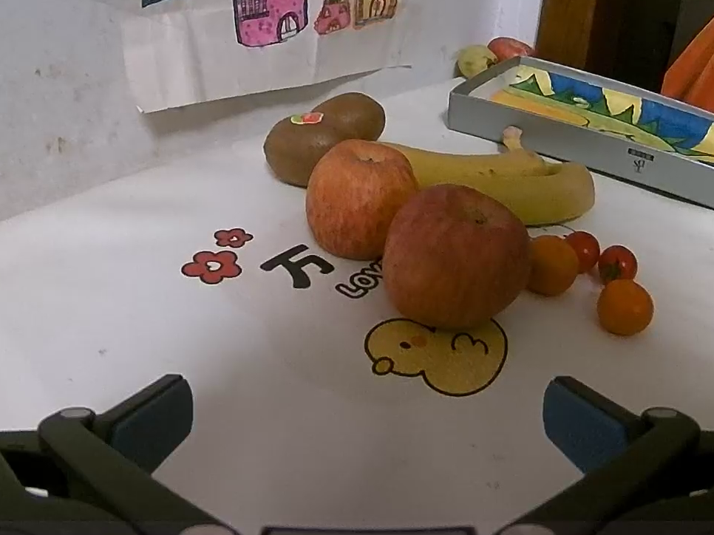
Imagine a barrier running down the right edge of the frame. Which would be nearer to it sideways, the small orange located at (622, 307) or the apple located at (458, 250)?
The small orange.
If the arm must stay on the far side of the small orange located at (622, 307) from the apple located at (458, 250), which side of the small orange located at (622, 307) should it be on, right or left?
Right.
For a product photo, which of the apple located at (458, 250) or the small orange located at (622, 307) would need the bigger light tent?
The apple.
